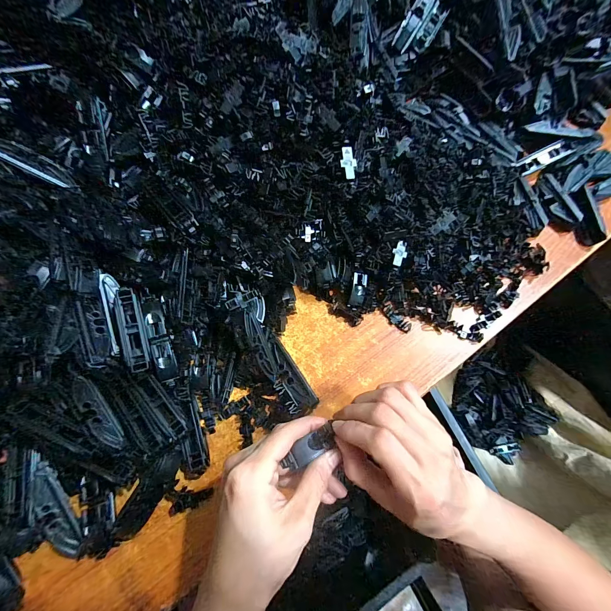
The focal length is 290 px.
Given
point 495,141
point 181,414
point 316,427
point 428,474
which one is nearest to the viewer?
point 428,474

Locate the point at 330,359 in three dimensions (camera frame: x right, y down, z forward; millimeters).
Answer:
(26, 55, 296)

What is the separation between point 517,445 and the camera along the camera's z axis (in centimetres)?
73.2

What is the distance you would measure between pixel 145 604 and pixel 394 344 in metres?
0.302

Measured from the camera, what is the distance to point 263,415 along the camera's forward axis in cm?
27.9

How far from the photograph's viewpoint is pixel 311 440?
0.695 ft

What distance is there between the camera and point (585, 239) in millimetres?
323

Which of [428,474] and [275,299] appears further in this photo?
[275,299]

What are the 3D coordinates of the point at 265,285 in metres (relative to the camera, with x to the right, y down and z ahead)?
(-0.039, -0.020, 0.282)

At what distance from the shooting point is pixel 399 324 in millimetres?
304

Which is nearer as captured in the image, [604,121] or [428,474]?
[428,474]

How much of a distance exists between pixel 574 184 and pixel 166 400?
0.495 m

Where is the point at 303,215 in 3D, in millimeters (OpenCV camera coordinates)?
(-2, -79, 256)

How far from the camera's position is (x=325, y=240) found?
282 millimetres

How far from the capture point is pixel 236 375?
287mm

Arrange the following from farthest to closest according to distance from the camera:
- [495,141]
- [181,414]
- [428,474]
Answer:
[495,141] > [181,414] > [428,474]

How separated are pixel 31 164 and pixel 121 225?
0.119 metres

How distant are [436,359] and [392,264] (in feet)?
0.345

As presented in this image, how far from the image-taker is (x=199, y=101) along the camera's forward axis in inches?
10.39

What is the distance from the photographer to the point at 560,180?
1.123 feet

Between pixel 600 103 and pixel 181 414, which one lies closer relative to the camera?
pixel 181 414

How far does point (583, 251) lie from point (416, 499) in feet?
1.096
